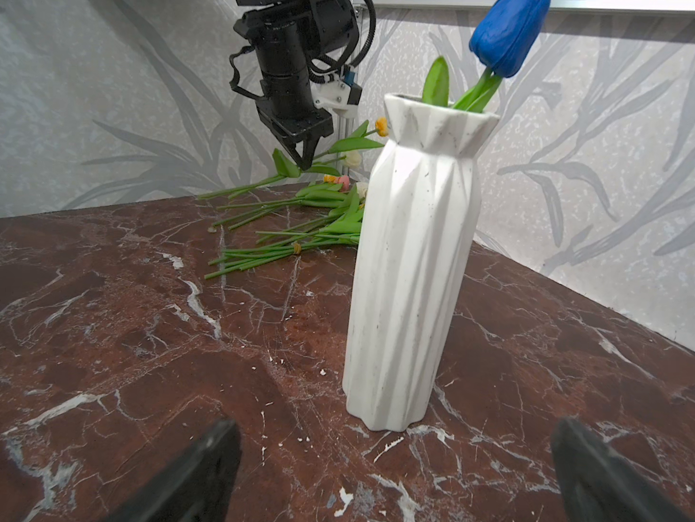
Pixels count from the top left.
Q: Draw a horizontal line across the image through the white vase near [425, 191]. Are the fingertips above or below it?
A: below
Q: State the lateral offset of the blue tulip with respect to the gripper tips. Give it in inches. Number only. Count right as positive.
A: +2.5
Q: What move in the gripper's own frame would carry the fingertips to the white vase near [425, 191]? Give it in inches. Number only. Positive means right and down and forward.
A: (+0.8, -1.2, +4.7)
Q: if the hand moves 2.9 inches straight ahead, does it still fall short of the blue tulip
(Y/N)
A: Y
